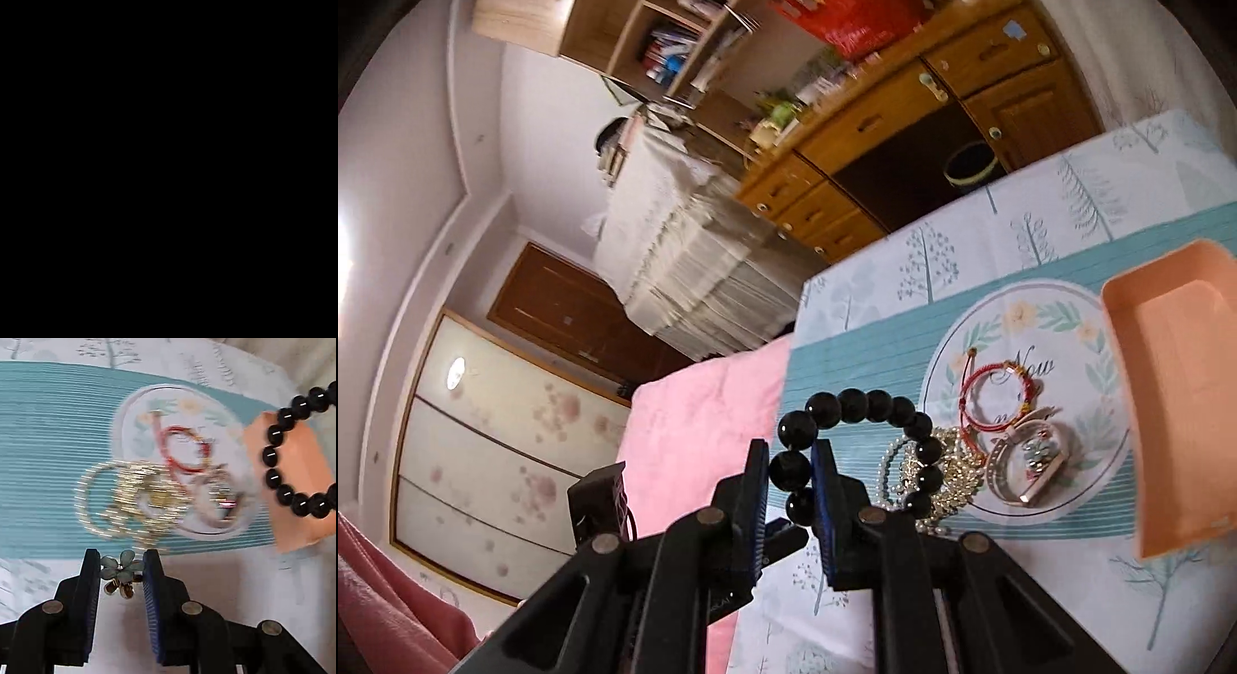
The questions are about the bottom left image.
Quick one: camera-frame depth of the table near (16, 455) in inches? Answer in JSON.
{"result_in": 8.2}
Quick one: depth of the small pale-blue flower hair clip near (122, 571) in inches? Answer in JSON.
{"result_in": 5.2}
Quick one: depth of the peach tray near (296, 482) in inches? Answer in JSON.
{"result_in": 14.4}
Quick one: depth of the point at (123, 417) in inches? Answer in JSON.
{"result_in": 10.8}
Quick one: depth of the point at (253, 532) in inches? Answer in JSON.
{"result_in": 11.7}
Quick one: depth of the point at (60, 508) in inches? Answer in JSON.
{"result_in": 8.4}
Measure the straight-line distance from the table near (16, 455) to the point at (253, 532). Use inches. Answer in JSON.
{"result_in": 10.5}
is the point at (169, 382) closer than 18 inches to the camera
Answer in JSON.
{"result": true}
